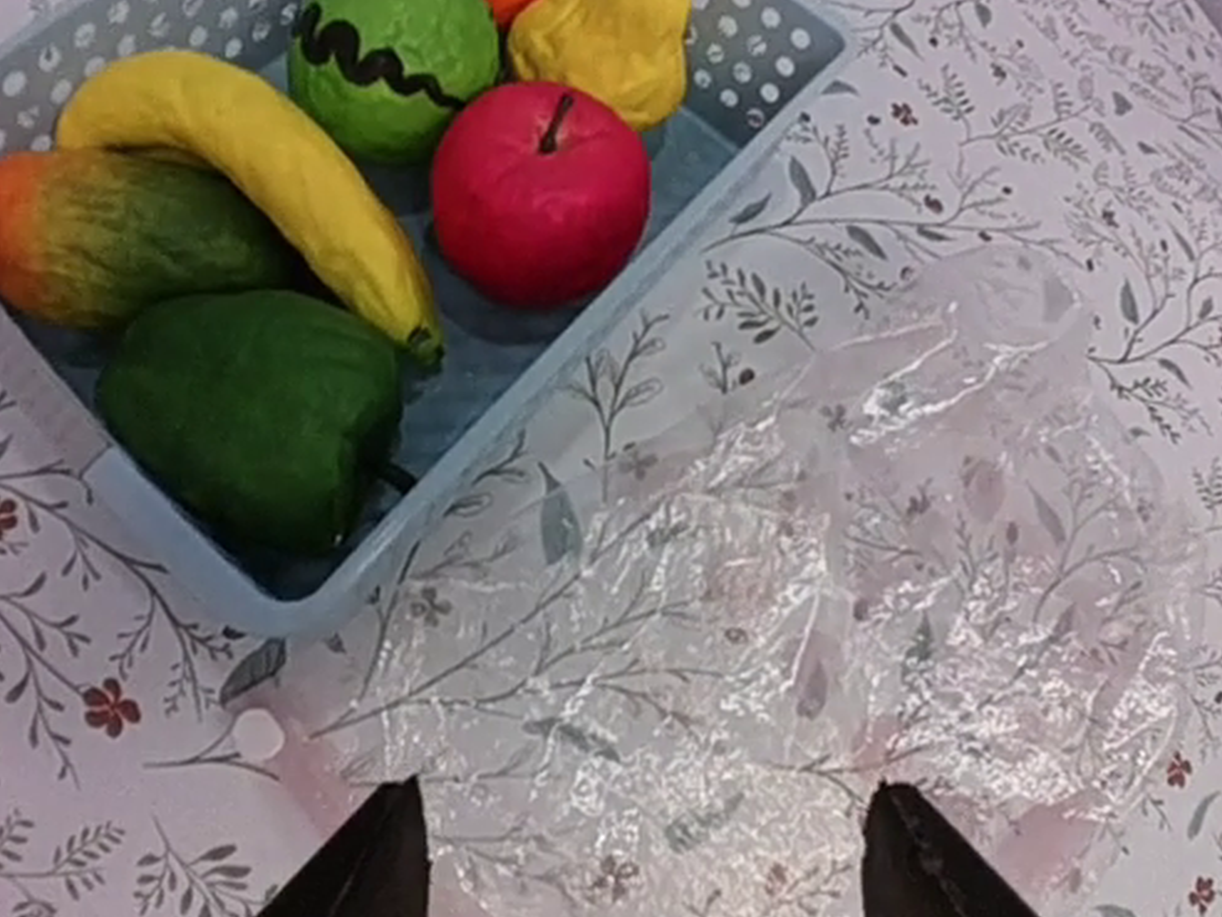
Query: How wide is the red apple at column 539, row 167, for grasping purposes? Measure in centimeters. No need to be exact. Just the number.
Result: 7
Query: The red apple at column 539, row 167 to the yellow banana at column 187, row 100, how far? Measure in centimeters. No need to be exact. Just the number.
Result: 11
